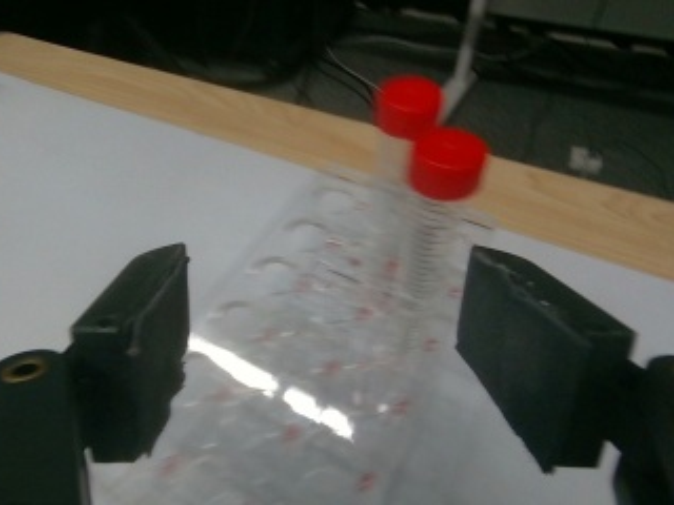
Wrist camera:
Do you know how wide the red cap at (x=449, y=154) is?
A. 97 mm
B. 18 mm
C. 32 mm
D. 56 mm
B.
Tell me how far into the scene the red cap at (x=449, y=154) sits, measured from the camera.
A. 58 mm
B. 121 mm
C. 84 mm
B.
